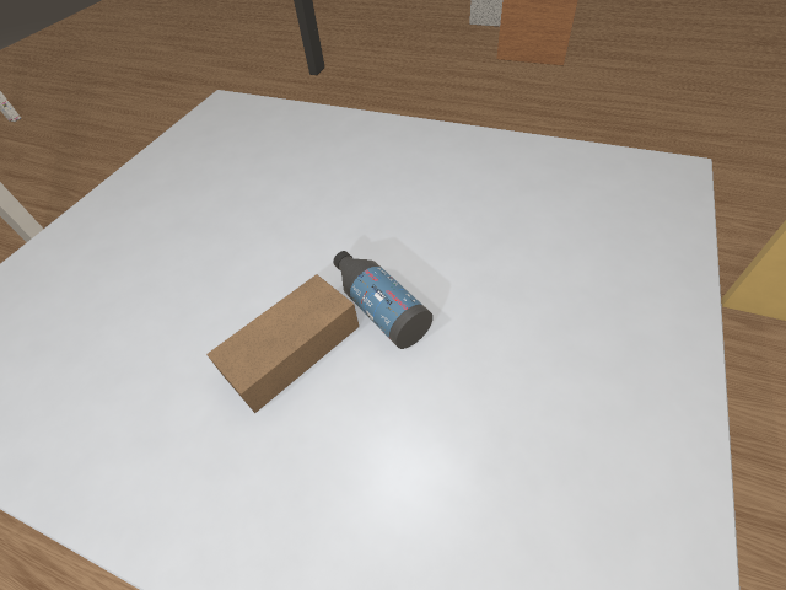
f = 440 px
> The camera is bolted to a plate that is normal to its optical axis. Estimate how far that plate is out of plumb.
~51°.
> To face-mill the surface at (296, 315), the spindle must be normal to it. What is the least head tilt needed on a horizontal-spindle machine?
~90°.
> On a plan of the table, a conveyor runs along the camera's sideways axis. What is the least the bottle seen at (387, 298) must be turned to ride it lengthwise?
~52°.
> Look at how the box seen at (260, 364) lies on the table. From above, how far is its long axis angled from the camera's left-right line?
~45°.
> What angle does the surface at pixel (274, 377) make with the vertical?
~0°.
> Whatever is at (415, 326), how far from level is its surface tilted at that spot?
~90°.
